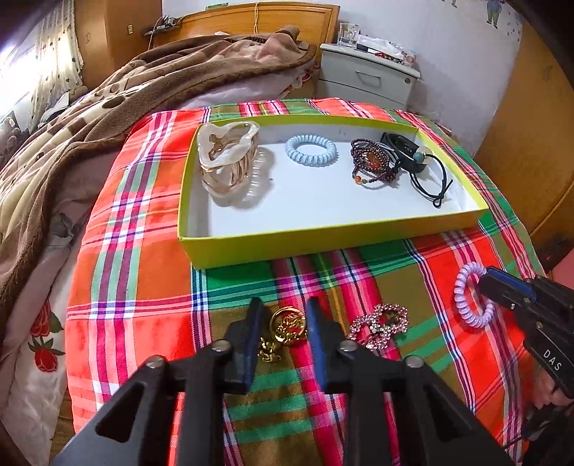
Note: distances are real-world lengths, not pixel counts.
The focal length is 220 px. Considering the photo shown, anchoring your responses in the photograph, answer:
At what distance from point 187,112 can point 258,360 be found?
33.0 centimetres

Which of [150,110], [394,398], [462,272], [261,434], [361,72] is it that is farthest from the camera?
[361,72]

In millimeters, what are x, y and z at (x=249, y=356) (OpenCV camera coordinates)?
(-13, 42, 76)

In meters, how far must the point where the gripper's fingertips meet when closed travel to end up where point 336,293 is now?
0.034

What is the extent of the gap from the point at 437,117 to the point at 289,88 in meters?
0.858

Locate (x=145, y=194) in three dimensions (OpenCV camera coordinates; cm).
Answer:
(-12.7, -4.8, 17.1)

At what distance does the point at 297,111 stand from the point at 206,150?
175mm

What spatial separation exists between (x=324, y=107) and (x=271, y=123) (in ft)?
0.452

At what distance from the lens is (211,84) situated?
386 mm

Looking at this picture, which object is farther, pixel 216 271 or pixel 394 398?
pixel 216 271

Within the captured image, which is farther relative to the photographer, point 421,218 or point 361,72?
point 361,72

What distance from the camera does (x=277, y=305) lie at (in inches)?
5.03

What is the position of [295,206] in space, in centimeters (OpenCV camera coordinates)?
(0.9, -3.1, 17.0)

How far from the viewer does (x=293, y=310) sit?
12.6 cm

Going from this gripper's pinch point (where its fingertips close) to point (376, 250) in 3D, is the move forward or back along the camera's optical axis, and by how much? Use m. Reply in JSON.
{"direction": "forward", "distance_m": 0.024}

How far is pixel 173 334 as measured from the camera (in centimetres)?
11.1

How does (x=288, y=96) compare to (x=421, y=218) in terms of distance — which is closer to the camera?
(x=421, y=218)

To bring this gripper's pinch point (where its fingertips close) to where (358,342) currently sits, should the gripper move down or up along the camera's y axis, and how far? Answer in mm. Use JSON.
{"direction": "down", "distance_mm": 22}

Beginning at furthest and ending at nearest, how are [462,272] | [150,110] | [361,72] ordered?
[361,72]
[150,110]
[462,272]

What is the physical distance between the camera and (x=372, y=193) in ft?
0.611

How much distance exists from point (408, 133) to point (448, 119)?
45.08 inches

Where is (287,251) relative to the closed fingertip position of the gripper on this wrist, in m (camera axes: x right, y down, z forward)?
(0.002, -0.032, 0.006)

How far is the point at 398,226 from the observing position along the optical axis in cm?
13.8

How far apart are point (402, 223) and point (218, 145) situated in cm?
16.1

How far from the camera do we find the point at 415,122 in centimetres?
32.3

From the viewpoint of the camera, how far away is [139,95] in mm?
304

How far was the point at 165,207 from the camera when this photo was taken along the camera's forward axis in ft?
0.538
